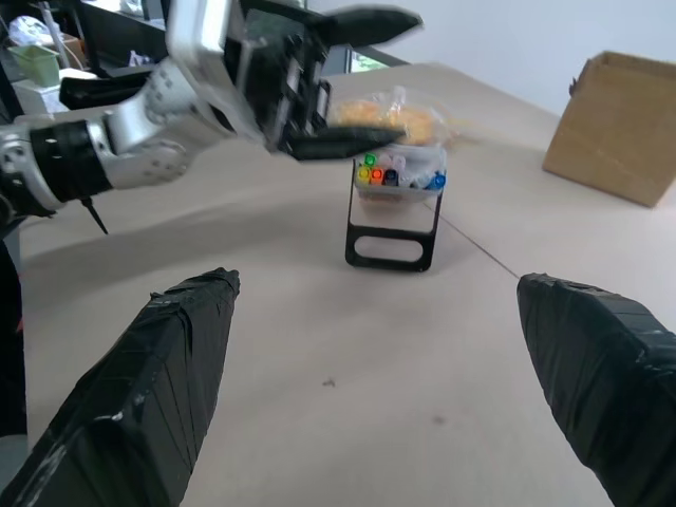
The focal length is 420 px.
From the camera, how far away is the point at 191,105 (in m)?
0.282

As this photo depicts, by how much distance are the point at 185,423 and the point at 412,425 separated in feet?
0.743

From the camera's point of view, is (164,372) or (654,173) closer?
(164,372)

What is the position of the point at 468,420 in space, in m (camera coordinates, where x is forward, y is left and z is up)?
(0.273, -0.089, -0.111)

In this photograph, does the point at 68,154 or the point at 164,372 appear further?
the point at 68,154

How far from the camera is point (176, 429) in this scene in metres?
0.067

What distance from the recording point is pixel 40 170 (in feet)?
0.972

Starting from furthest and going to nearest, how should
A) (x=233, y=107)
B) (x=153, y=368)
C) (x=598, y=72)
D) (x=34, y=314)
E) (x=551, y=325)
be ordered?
(x=598, y=72) → (x=34, y=314) → (x=233, y=107) → (x=551, y=325) → (x=153, y=368)

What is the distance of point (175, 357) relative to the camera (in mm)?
66

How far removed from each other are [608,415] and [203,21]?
0.208 metres

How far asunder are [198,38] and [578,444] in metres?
0.205

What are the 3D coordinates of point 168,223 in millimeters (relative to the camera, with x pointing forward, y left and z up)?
(404, 161, 29)

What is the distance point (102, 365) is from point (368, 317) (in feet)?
0.944

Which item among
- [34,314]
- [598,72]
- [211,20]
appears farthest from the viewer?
[598,72]

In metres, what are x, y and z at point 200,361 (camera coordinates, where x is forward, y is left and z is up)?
(0.076, 0.025, -0.020)

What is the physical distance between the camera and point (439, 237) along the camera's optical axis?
426 mm

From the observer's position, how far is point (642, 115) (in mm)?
471

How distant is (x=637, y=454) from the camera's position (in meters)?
0.062

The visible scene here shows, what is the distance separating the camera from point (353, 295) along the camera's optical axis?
0.358 m

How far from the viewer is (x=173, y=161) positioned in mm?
320

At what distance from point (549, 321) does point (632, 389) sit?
0.025 metres

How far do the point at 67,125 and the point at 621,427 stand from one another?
360 mm

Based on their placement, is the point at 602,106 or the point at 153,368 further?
the point at 602,106
